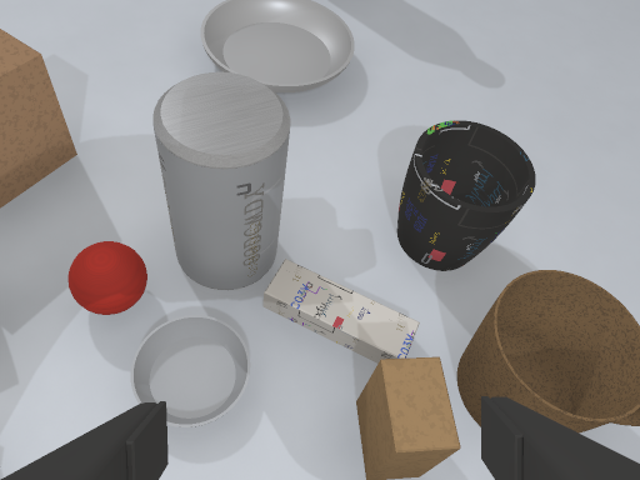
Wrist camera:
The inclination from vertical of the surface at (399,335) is 90 degrees.
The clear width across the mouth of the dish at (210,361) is 2.4 inches.
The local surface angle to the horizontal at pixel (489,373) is 86 degrees.
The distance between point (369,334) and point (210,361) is 3.7 inches.
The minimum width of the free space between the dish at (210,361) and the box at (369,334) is 1.1 inches.
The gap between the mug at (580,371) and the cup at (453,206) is 1.5 inches.
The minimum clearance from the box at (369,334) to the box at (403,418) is 0.6 inches.
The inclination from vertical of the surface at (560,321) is 5 degrees.
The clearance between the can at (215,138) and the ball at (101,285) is 0.8 inches.
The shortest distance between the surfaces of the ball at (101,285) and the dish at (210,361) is 0.8 inches.
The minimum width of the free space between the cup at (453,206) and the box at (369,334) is 1.9 inches.
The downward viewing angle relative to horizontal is 55 degrees.
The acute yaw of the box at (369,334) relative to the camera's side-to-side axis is 25 degrees.
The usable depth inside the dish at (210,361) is 0.5 inches.
